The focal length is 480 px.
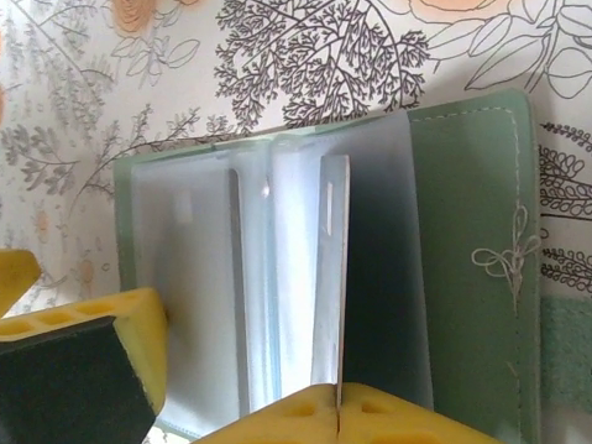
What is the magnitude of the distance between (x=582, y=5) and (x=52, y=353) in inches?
5.52

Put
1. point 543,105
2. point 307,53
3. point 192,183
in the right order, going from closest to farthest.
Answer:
point 543,105 < point 307,53 < point 192,183

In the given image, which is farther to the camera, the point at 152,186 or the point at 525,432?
the point at 152,186

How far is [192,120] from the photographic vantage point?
176 mm

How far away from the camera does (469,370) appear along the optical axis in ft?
0.34

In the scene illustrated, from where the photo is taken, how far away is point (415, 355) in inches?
4.35

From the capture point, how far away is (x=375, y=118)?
0.395 ft

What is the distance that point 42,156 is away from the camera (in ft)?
0.89

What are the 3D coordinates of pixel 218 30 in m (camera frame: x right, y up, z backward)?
(-0.026, 0.065, -0.165)

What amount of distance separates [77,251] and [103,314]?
0.379 ft

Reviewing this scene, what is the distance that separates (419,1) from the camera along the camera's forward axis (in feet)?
0.37

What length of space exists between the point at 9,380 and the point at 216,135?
93 millimetres

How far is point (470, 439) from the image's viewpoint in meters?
0.07

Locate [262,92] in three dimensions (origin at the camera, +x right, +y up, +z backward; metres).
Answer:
(-0.010, 0.040, -0.151)

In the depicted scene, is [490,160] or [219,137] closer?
[490,160]

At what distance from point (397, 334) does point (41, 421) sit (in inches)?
3.48

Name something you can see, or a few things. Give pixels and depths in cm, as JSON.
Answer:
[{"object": "holder", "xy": [476, 262], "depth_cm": 10.2}]

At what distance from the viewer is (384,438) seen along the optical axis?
70mm
